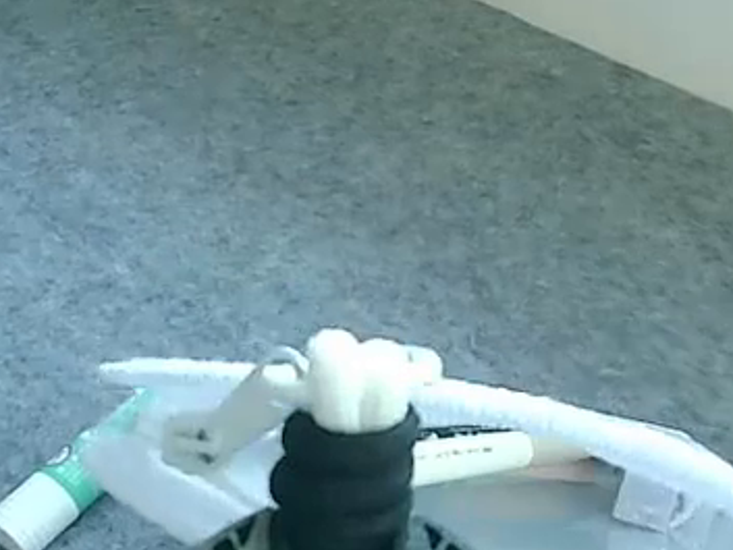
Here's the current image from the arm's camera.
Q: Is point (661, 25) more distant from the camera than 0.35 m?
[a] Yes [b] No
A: a
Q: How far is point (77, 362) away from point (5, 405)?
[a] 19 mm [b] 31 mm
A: b
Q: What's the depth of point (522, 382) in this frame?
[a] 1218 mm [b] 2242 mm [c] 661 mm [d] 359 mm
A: d
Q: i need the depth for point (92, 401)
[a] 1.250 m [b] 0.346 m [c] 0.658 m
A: b
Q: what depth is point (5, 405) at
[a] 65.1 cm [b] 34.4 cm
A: b
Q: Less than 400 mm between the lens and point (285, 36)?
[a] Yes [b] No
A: b
